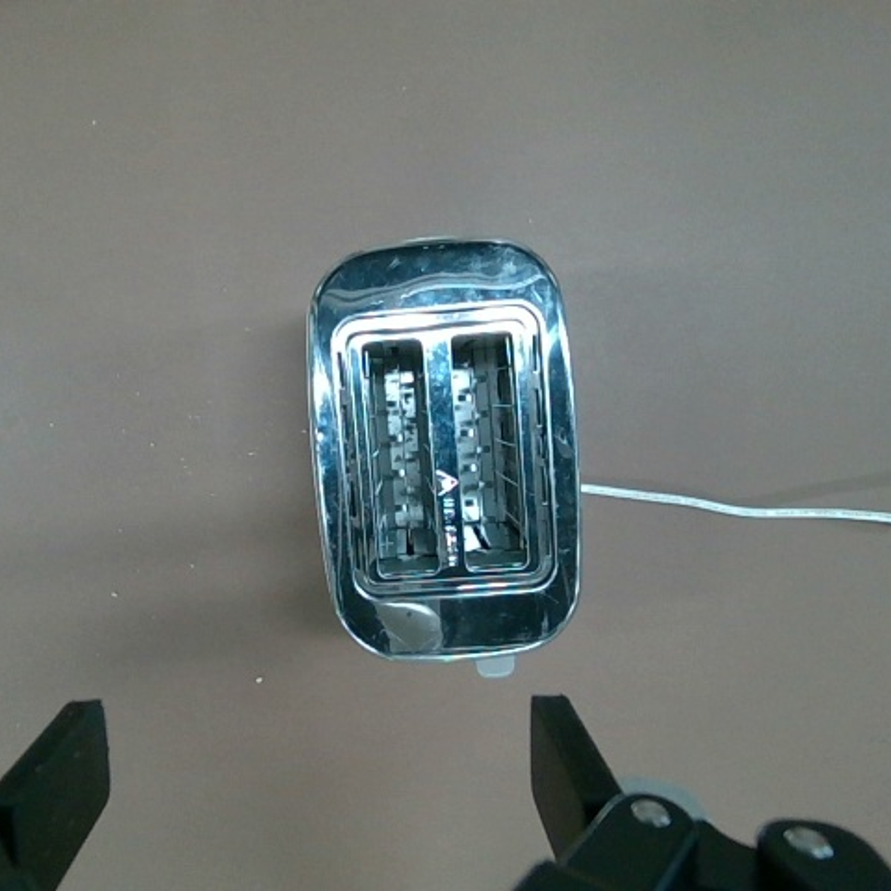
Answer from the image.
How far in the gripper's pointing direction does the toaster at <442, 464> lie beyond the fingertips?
Roughly 26 cm ahead of the tips.
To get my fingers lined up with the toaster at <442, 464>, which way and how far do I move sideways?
Estimate: 6 cm right.
